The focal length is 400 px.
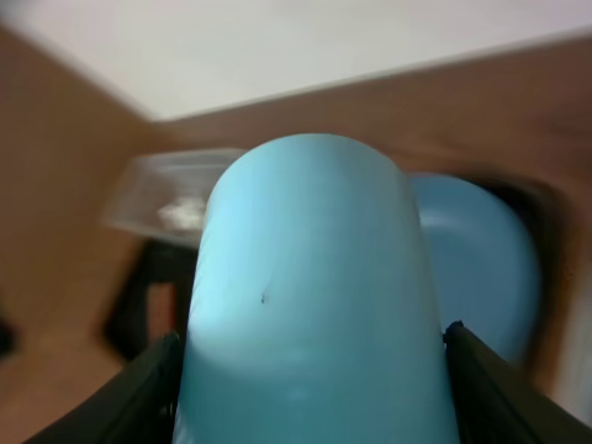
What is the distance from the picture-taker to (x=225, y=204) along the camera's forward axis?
0.321ft

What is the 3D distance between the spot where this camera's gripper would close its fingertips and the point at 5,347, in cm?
25.6

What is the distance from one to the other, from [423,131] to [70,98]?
82.3 cm

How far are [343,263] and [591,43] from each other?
42.4cm

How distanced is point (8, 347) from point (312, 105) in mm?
480

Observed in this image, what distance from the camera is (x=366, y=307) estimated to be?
7.6 cm

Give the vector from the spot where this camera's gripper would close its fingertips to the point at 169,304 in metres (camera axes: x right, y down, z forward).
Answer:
(-0.194, 0.091, 0.520)

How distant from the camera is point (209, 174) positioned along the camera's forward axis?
2.038 ft

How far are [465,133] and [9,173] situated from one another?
0.89m

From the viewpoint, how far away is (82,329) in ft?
2.55

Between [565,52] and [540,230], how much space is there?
0.616 ft

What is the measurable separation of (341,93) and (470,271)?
34.0 cm

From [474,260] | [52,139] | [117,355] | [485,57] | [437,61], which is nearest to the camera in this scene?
[474,260]

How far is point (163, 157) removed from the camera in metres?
0.67

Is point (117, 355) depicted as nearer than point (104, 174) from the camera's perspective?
Yes

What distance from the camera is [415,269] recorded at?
0.09 m

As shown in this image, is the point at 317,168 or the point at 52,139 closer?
the point at 317,168

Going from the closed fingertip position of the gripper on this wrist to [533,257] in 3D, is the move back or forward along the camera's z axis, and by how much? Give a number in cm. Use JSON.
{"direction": "forward", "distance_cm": 22.0}

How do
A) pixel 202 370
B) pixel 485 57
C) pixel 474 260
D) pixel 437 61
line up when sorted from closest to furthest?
pixel 202 370
pixel 474 260
pixel 485 57
pixel 437 61

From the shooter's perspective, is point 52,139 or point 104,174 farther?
point 104,174

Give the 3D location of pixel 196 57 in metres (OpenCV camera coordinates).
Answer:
(-0.168, -0.280, 0.681)

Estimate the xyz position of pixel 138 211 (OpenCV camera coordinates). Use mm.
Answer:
(-279, -19, 719)

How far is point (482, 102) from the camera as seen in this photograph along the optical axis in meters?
0.41

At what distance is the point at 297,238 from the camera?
8.3 centimetres

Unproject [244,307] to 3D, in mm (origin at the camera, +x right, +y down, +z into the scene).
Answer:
(-10, 16, 77)

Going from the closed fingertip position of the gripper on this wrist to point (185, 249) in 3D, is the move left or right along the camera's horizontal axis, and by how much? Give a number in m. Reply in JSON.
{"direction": "left", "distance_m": 0.182}

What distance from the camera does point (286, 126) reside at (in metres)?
0.63
